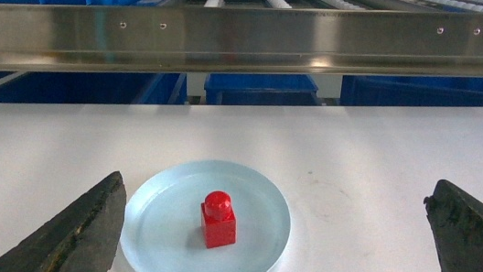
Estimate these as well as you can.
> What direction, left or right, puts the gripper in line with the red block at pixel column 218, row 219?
left
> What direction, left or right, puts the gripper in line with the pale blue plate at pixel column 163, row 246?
left
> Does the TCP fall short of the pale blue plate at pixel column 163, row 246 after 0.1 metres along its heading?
yep
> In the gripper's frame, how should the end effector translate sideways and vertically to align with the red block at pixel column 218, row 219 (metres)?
left 0.038 metres / down 0.206 metres
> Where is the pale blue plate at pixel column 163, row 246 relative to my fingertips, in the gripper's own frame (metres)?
left 0.096 metres / down 0.245 metres / forward 0.174 metres
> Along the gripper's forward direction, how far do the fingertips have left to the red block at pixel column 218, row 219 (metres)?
0.176 metres
